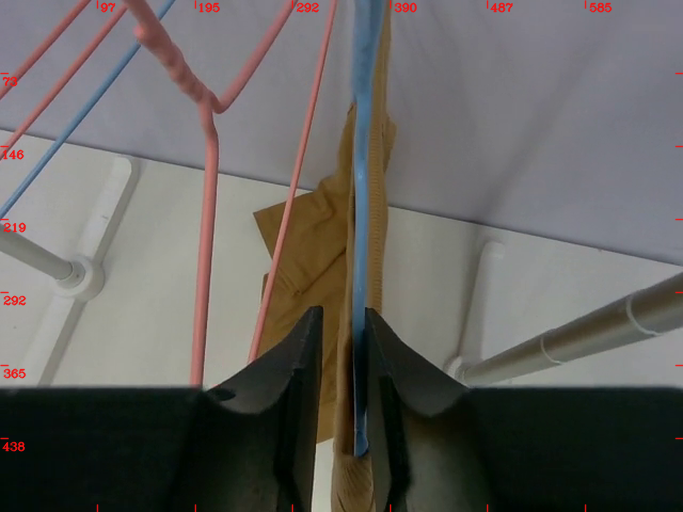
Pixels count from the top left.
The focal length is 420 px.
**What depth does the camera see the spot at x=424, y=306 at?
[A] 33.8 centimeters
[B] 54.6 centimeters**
[B] 54.6 centimeters

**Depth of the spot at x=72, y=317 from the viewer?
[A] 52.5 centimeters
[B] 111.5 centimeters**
[A] 52.5 centimeters

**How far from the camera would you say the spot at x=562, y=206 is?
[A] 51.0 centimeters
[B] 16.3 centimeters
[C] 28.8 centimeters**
[A] 51.0 centimeters

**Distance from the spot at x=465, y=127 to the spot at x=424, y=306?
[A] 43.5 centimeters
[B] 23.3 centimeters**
[B] 23.3 centimeters

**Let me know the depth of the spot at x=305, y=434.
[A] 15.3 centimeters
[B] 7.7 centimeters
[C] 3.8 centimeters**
[B] 7.7 centimeters

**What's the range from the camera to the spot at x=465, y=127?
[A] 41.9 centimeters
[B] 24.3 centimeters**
[A] 41.9 centimeters

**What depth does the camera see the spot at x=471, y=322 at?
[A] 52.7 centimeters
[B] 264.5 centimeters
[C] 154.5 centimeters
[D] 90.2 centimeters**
[A] 52.7 centimeters

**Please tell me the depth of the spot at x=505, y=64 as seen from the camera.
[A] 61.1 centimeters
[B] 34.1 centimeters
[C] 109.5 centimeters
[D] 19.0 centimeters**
[B] 34.1 centimeters

